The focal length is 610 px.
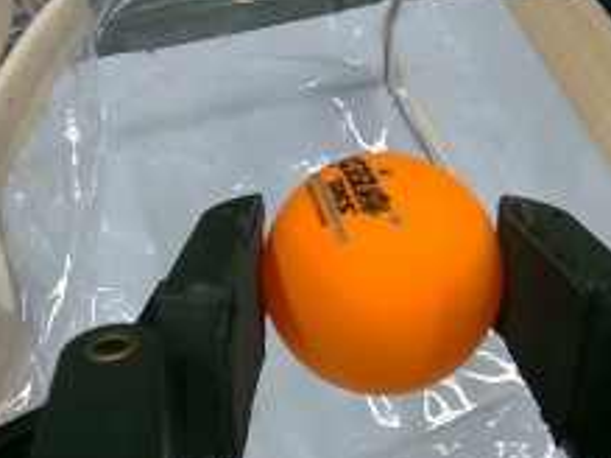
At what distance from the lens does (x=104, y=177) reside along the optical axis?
32.9cm

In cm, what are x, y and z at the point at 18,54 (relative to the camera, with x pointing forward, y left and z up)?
(11.2, 5.2, 3.2)

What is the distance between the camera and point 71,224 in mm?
317

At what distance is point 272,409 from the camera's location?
287 millimetres

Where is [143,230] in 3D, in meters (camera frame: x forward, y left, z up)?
(0.319, 0.083, 0.000)

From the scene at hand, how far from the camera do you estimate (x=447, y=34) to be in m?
0.40

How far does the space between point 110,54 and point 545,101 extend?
27.4 centimetres

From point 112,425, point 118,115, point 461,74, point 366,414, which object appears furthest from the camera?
point 461,74

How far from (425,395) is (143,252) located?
0.16 m

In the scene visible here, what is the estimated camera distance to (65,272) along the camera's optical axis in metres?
0.31

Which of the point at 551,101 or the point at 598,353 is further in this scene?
the point at 551,101

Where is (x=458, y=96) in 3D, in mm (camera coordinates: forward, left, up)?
(376, -97, 84)

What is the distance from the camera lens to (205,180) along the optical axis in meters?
0.34

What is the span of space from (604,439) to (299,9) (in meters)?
0.35

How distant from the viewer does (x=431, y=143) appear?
0.35 metres

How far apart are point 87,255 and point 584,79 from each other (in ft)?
1.10

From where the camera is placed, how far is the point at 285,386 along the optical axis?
0.29m

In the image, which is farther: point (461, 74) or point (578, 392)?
point (461, 74)

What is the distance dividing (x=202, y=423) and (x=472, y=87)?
350mm

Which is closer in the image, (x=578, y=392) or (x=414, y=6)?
(x=578, y=392)

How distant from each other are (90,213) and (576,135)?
11.61 inches

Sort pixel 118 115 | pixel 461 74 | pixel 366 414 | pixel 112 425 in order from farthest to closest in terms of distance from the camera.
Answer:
pixel 461 74
pixel 118 115
pixel 366 414
pixel 112 425

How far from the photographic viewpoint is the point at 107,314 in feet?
0.98
